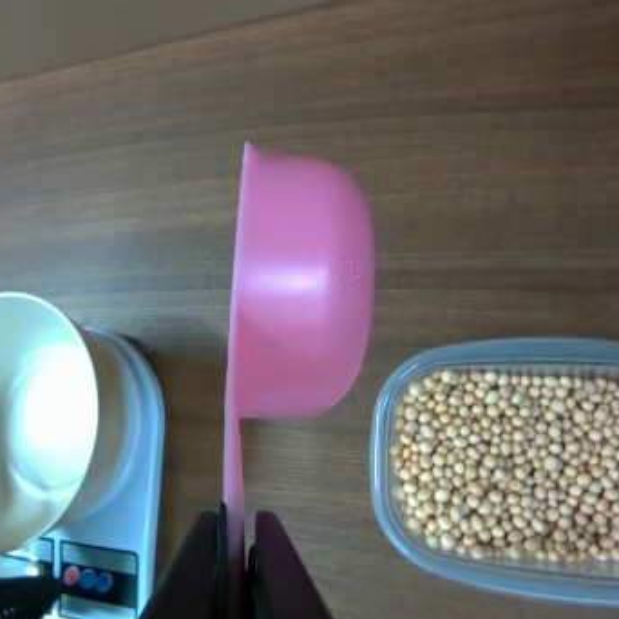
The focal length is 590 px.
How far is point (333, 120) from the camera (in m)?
0.441
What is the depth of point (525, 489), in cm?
29.9
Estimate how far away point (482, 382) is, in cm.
31.5
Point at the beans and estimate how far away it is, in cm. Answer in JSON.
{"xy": [543, 455], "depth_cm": 30.2}
